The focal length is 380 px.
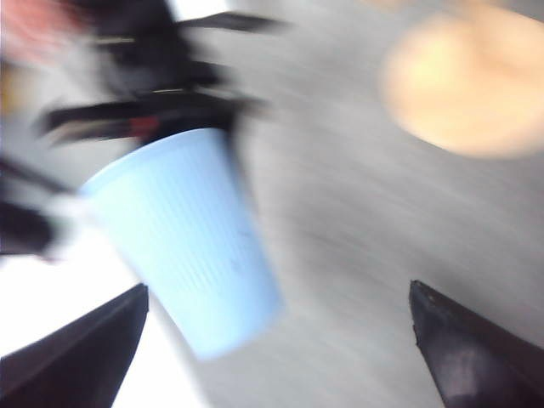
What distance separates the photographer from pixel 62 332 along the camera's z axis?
9.0 cm

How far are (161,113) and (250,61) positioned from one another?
350 mm

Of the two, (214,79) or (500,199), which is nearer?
(214,79)

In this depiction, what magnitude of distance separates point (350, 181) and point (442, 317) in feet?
0.921

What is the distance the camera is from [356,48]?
448mm

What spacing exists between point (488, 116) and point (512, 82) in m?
0.037

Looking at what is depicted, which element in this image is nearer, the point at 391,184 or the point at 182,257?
the point at 182,257

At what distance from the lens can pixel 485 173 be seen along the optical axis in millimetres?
326

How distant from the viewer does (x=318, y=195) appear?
384mm

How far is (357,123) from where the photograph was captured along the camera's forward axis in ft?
1.319

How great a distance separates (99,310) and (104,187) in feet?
0.264

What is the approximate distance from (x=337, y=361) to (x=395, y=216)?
13.3cm

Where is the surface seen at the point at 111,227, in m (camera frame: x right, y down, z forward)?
(-0.078, 0.011, 0.179)

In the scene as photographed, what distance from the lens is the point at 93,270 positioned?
18.37 inches

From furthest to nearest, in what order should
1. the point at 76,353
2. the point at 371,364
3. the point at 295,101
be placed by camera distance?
the point at 295,101 → the point at 371,364 → the point at 76,353

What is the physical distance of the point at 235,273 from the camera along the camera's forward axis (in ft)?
0.596

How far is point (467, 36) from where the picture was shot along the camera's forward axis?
37.5 cm

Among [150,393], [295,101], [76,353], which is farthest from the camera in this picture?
[295,101]

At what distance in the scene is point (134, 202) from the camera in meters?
0.169

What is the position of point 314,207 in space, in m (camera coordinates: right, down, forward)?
(0.034, 0.005, 0.380)

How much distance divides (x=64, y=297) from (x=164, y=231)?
37.6cm

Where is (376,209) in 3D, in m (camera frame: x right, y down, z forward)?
(0.089, 0.006, 0.352)
